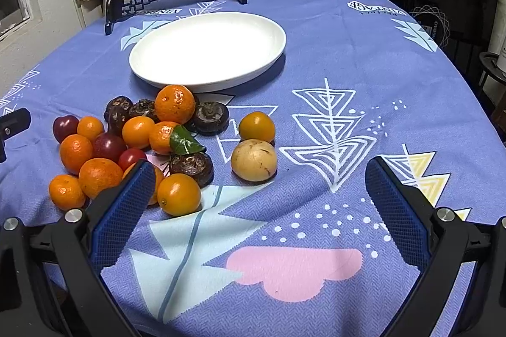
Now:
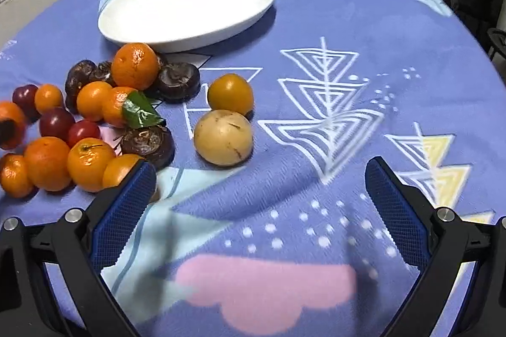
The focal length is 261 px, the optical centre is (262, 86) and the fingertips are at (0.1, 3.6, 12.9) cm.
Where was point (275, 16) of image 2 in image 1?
[285, 60]
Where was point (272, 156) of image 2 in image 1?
[293, 173]
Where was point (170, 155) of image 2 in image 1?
[210, 175]
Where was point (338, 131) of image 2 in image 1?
[342, 153]
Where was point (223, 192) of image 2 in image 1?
[258, 200]
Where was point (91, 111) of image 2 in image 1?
[138, 140]
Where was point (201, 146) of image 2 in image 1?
[238, 167]
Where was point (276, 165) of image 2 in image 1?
[296, 179]
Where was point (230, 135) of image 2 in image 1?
[262, 158]
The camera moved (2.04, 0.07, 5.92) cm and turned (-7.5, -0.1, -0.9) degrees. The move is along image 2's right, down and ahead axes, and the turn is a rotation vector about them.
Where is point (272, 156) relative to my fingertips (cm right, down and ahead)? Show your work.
Match in image 1: (293, 173)
Lens distortion: too large to triangulate
Depth by eye ≈ 17.5 cm
Right of the camera = (x − centre x) × depth ÷ focal length = (272 − 262) × 17.5 ÷ 261 = 0.7 cm
Down from the camera = (y − centre y) × depth ÷ focal length = (156 − 86) × 17.5 ÷ 261 = 4.7 cm
From the fingertips = (right, down, depth) − fingertips = (0.7, 4.7, 17.5) − (0.1, 3.6, 12.9) = (0.6, 1.1, 4.6) cm
Between the fingers? no
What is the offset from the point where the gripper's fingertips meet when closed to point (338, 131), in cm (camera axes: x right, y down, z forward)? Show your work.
Match in image 1: (342, 153)
Lens distortion: too large to triangulate
Depth by eye ≈ 18.4 cm
Right of the camera ≈ 5.6 cm
Down from the camera ≈ 3.3 cm
From the fingertips = (right, down, depth) − fingertips = (5.6, 3.3, 18.4) − (0.1, 3.6, 12.9) = (5.5, -0.3, 5.5) cm
Between the fingers? no
